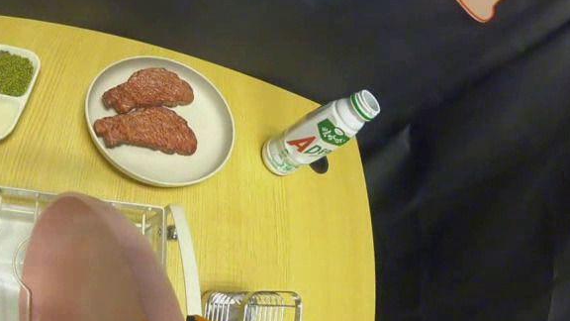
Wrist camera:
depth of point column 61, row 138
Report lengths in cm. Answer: 30.7 centimetres or so.
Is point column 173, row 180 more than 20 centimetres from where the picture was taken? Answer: yes
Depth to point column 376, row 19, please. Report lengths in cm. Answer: It's 47.9 centimetres away.
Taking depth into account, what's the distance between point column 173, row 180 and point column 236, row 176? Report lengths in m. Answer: About 0.103 metres apart.
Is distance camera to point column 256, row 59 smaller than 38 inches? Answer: yes
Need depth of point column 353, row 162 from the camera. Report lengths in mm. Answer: Close to 658 millimetres.
